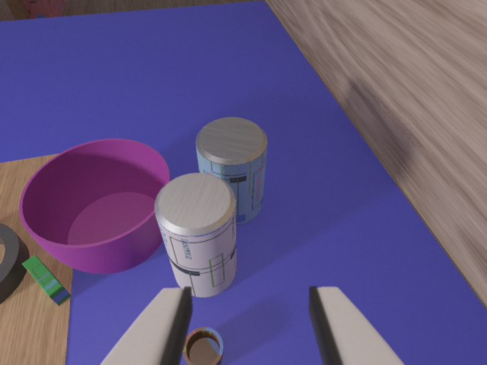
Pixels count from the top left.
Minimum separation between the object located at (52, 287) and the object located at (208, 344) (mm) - 133 mm
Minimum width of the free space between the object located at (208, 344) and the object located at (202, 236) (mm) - 36 mm
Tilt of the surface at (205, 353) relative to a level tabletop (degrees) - 0°
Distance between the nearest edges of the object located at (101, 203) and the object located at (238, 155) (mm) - 32 mm
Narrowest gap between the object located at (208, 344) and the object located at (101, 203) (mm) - 91 mm
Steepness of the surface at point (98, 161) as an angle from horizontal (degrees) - 85°
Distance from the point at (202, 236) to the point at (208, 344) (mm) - 120 mm
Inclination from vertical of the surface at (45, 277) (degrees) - 90°
